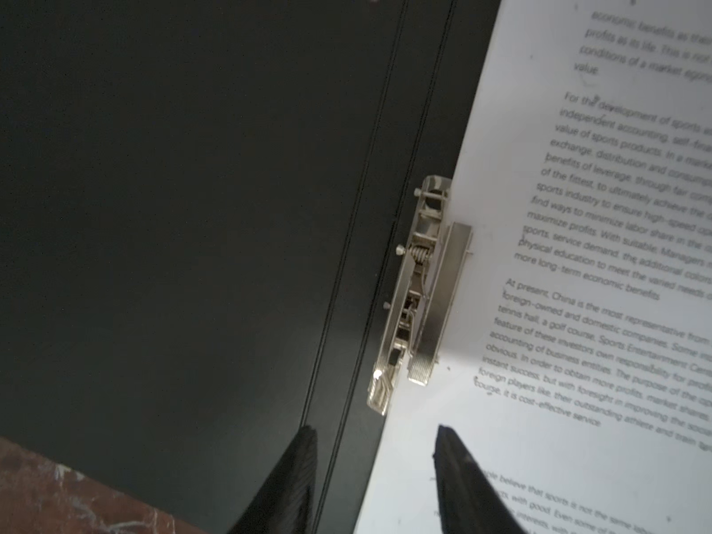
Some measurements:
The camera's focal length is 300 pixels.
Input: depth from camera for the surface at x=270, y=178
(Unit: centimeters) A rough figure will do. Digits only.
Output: 15
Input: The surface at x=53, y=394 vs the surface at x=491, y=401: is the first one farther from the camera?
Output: Yes.
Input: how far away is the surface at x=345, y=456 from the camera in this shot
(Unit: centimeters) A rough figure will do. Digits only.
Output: 15
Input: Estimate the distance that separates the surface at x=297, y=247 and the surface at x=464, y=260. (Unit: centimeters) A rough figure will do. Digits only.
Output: 8
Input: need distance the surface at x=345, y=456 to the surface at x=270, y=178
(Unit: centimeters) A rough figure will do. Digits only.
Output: 13
